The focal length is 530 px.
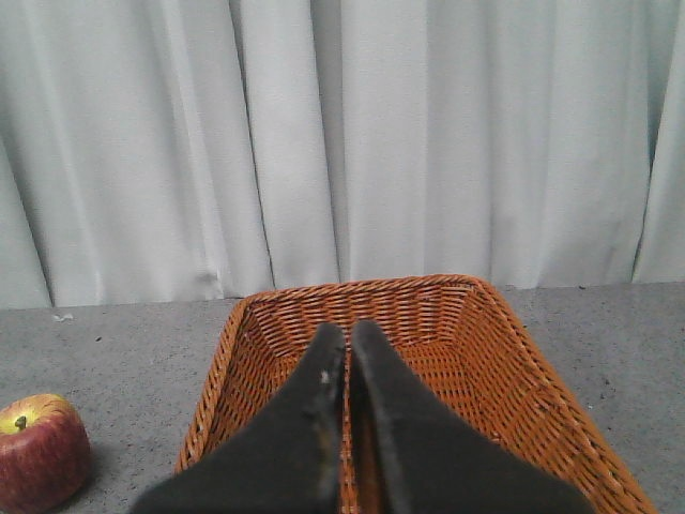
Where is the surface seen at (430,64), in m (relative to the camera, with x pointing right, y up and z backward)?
(0.089, 0.174, -0.540)

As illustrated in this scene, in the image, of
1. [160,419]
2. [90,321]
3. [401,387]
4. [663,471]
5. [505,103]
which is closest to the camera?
[401,387]

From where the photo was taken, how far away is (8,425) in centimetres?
35.3

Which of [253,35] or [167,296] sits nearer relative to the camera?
[253,35]

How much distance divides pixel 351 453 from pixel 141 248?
59.3 centimetres

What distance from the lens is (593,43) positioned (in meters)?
0.520

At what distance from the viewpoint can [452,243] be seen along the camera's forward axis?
2.041 ft

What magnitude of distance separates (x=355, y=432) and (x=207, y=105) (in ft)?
1.703

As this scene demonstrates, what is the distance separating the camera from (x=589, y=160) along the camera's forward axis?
556 millimetres

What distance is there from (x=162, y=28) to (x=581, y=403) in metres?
0.539

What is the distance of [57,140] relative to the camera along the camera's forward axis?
0.600m

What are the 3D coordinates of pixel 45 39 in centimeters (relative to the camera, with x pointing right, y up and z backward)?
(-31.0, 20.5, -55.5)

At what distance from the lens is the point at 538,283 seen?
63.1 cm

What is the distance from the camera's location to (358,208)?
60.4 centimetres

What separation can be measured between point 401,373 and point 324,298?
16.56 inches

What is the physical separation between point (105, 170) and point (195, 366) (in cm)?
25.3

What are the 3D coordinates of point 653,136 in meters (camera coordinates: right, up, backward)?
(0.331, 0.105, -0.568)

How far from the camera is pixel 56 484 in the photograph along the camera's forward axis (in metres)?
0.347

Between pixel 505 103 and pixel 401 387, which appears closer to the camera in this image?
pixel 401 387

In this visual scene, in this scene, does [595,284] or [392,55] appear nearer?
[392,55]

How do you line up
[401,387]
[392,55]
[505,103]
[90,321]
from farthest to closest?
[90,321]
[505,103]
[392,55]
[401,387]

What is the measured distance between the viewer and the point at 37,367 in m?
0.537

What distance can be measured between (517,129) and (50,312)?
0.596 meters
